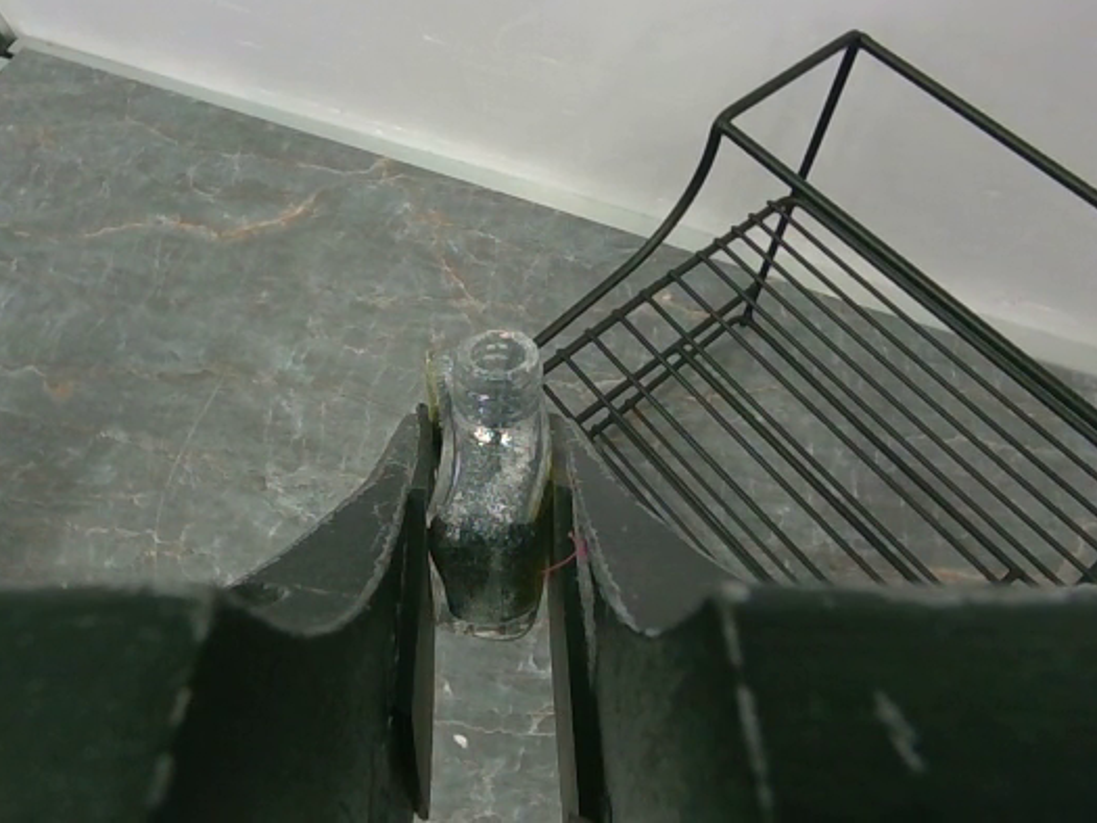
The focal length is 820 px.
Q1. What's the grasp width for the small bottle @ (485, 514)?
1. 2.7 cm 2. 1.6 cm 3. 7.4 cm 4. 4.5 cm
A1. 2.

